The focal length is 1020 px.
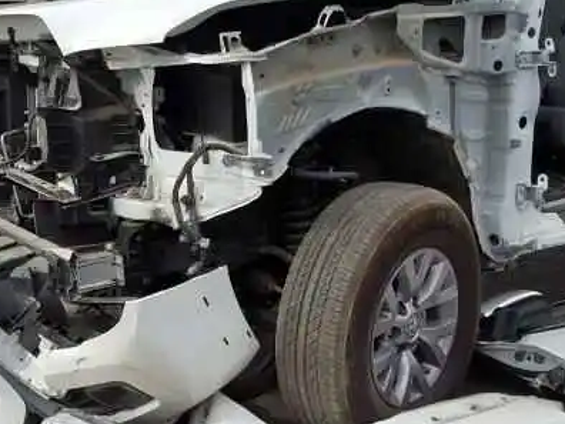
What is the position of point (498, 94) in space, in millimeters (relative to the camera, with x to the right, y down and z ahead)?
(776, -419, 3706)

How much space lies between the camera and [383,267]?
3.16 m

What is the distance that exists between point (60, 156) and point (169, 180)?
15.7 inches

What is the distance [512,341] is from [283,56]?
1509 millimetres

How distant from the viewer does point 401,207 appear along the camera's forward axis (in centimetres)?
324

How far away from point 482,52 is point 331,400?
4.43 feet

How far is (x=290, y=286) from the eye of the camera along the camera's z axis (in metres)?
3.18

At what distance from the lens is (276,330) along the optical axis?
10.7ft

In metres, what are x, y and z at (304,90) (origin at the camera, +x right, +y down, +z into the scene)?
(0.07, -0.37, 3.09)

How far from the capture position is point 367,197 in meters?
3.30

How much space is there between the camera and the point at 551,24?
5.07 m

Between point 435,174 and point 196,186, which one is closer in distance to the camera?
point 196,186

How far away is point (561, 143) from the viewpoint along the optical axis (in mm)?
4721

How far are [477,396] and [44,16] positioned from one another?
1885 mm

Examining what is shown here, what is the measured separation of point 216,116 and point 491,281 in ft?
8.04

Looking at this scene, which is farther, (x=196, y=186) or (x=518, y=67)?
(x=518, y=67)

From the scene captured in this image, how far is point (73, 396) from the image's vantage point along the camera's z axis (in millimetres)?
3269

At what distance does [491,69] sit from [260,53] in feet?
3.45

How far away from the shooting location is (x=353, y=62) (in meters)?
3.25

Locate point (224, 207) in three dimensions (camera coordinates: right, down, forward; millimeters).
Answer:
(-172, -13, 3021)
